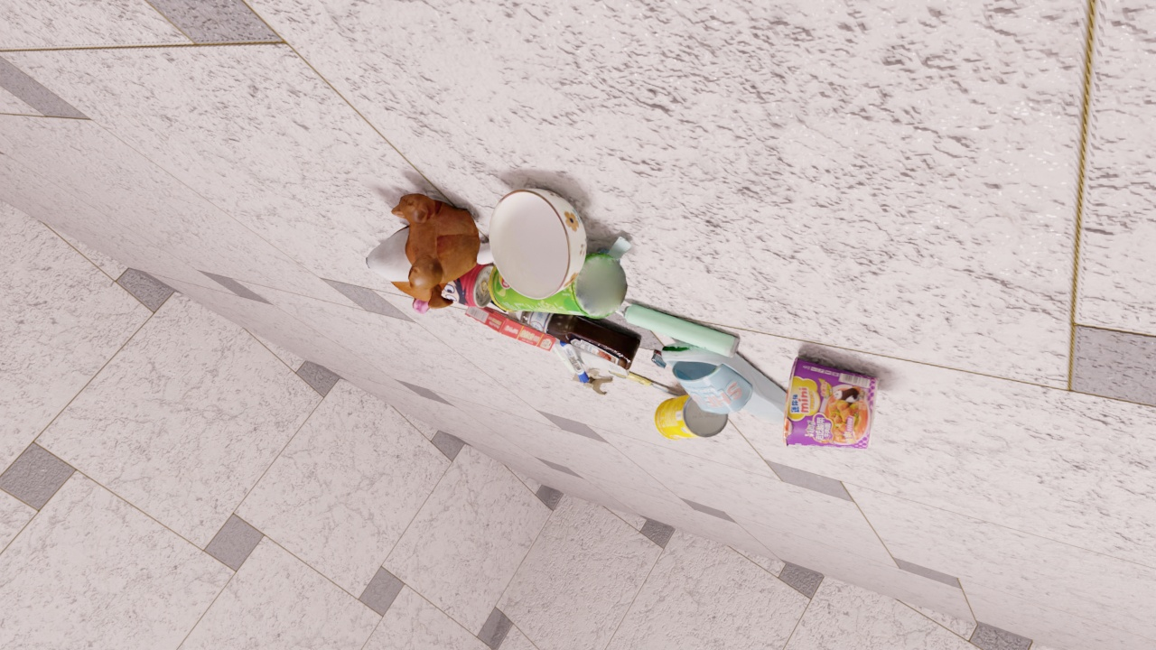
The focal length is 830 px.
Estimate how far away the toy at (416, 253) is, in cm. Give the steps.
Opposite edges: (471, 215), (412, 305)
True span parallel to the image plane ≈ 13.5 cm
Apparent span = sqrt((471 - 412)^2 + (305 - 215)^2) = 108 px
Distance from the camera = focal length * true span / apparent span = 830 * 13.5 / 108 = 103.8 cm
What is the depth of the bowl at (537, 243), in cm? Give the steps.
Opposite edges: (536, 188), (536, 299)
True span parallel to the image plane ≈ 11.6 cm
Apparent span = 299 - 188 = 111 px
Distance from the camera = focal length * true span / apparent span = 830 * 11.6 / 111 = 86.7 cm
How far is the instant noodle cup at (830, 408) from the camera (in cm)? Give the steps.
Opposite edges: (786, 403), (874, 403)
True span parallel to the image plane ≈ 10.5 cm
Apparent span = 874 - 786 = 88 px
Distance from the camera = focal length * true span / apparent span = 830 * 10.5 / 88 = 99.0 cm
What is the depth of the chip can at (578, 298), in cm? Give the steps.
Opposite edges: (488, 286), (627, 286)
True span parallel to the image plane ≈ 16.4 cm
Apparent span = 627 - 488 = 139 px
Distance from the camera = focal length * true span / apparent span = 830 * 16.4 / 139 = 97.9 cm
